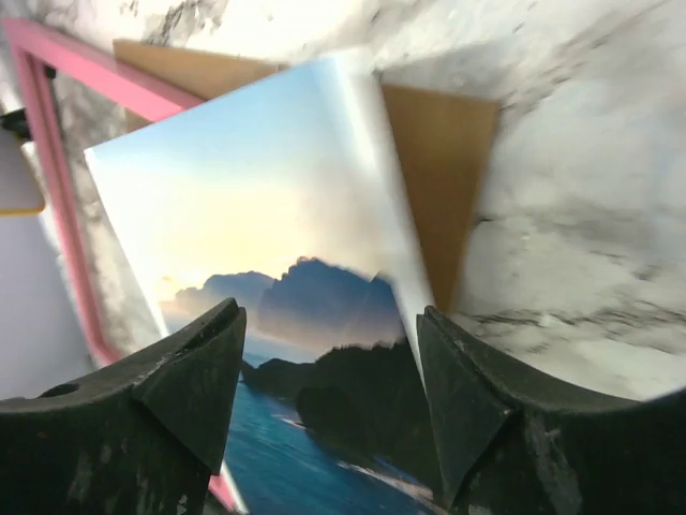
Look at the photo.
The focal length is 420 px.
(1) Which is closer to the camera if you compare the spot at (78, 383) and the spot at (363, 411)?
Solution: spot at (78, 383)
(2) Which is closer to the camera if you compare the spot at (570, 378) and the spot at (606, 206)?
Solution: spot at (606, 206)
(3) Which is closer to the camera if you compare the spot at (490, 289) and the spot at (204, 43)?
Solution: spot at (490, 289)
